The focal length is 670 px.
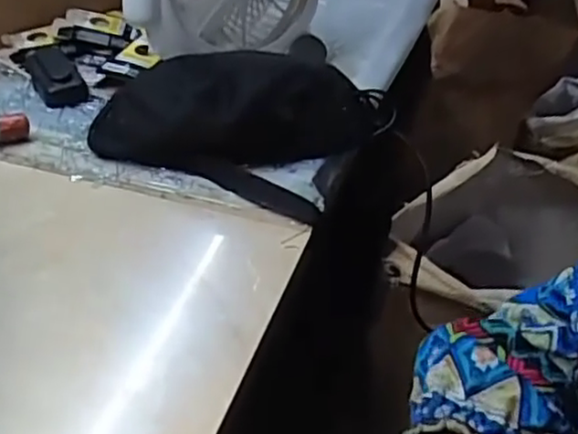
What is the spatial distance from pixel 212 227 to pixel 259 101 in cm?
11.9

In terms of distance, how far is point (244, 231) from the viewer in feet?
1.880

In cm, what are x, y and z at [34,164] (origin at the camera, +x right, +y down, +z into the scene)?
(-25.0, -5.1, 63.5)

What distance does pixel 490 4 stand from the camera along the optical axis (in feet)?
3.783

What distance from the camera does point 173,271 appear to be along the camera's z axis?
0.541 meters

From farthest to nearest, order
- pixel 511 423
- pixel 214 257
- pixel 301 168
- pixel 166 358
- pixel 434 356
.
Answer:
pixel 301 168 → pixel 214 257 → pixel 166 358 → pixel 434 356 → pixel 511 423

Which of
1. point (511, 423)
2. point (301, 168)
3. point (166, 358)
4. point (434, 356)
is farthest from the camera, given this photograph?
point (301, 168)

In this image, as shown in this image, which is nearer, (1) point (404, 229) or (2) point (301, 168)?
(2) point (301, 168)

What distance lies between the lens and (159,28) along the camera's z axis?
722 millimetres

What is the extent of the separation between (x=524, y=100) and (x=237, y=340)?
0.763 metres

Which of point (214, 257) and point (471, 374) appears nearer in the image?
point (471, 374)

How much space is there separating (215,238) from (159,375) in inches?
5.64

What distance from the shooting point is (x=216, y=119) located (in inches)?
23.44

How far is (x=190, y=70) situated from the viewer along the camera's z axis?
0.642m

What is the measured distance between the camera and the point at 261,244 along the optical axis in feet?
1.838

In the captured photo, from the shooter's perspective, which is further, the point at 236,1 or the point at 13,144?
the point at 236,1

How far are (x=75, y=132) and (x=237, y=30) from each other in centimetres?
24.6

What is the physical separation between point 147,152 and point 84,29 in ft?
0.904

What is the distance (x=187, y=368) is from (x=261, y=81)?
0.266 m

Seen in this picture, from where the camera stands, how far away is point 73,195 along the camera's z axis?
1.989 ft

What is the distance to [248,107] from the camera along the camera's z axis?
59.1 centimetres

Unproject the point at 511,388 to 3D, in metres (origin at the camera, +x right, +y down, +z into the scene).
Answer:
(0.115, 0.090, 0.361)

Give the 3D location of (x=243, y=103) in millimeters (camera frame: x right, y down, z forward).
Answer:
(-41, -101, 592)
